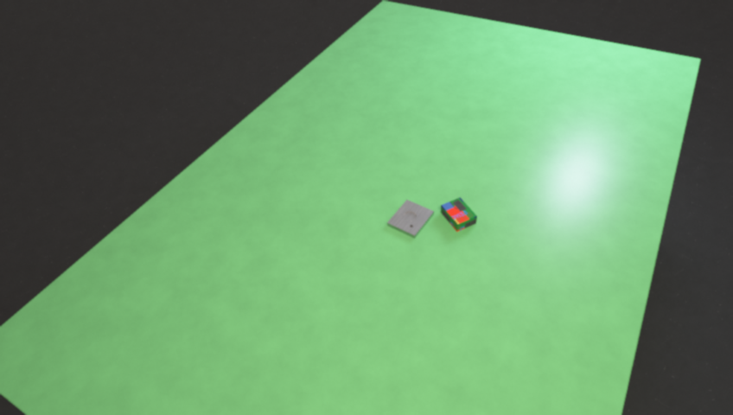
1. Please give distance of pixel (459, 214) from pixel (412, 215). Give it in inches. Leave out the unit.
4.3
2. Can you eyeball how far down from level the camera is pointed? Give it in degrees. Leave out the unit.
46
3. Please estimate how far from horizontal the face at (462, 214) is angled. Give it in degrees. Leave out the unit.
0
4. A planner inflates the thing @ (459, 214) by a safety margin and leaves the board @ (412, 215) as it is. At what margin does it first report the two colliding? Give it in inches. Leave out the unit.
0.6
